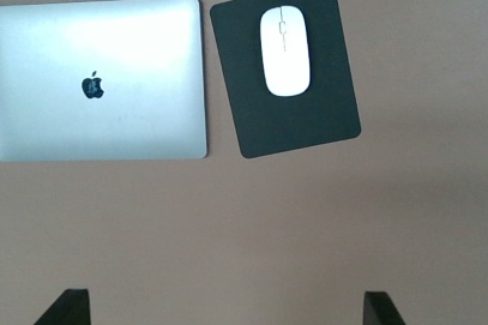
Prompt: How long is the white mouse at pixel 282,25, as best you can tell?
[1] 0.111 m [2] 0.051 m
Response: [1]

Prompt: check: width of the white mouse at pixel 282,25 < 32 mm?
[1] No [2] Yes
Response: [1]

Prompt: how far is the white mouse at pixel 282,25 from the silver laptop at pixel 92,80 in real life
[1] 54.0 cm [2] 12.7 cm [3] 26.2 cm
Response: [3]

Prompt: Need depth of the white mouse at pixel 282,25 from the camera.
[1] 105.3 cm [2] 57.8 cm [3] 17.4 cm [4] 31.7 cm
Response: [2]

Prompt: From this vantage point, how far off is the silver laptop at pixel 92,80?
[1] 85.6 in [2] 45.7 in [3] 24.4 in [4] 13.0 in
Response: [3]

